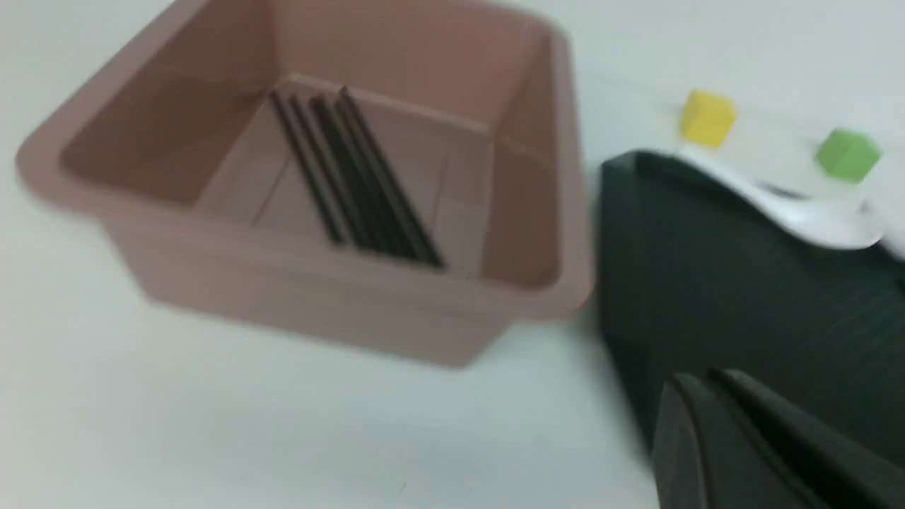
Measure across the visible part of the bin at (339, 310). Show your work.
Real size ≈ 23.5 cm
Edges: (25, 183), (584, 183)
Apparent size = 584 - 25 = 559 px
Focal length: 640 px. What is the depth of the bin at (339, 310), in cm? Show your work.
Depth = focal length · real size / apparent size = 640 · 23.5 / 559 = 26.9 cm
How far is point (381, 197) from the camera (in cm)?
40.4
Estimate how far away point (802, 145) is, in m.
0.630
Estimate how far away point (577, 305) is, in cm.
25.0
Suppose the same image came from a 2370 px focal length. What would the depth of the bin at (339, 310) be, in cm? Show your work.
Depth = focal length · real size / apparent size = 2370 · 23.5 / 559 = 99.6 cm
